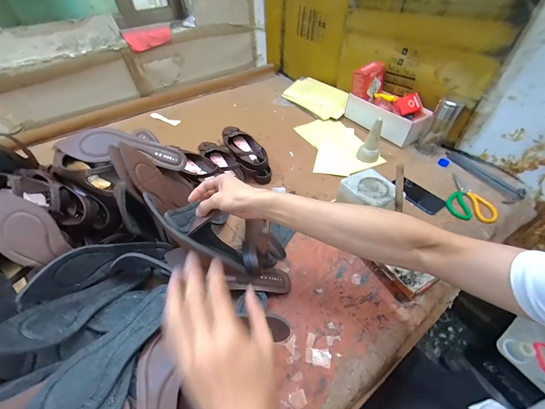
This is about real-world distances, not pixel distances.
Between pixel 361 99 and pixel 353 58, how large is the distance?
0.618 ft

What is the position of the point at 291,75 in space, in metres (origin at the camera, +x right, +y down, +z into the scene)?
(0.111, -0.746, 1.356)

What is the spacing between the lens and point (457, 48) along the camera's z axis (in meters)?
0.700

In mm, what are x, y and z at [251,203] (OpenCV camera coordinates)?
(-33, -1, 372)

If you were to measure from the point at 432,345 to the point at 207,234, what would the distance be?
118.9cm

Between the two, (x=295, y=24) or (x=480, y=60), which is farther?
(x=295, y=24)

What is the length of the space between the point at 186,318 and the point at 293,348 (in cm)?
26.8

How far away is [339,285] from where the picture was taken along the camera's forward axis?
20.13 inches

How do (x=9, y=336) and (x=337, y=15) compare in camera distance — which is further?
(x=337, y=15)

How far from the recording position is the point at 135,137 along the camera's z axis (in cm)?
52.8

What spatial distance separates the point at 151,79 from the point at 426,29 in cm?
111.0

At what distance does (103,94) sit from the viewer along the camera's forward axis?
1017 millimetres

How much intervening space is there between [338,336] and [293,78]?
1350 millimetres

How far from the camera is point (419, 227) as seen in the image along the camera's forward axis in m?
0.331

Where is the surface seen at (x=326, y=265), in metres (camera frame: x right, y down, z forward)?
(0.125, 0.140, 0.542)

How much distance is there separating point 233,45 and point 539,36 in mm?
1163

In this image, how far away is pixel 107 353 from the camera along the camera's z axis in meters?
0.375

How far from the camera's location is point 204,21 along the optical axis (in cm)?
102.1

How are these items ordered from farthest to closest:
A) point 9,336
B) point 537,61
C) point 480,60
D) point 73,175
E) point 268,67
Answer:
point 268,67, point 480,60, point 537,61, point 73,175, point 9,336

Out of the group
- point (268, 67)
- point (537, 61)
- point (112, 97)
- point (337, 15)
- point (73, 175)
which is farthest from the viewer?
point (268, 67)

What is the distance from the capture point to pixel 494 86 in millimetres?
701

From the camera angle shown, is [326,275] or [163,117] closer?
[326,275]

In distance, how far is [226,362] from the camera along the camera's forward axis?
0.217 meters
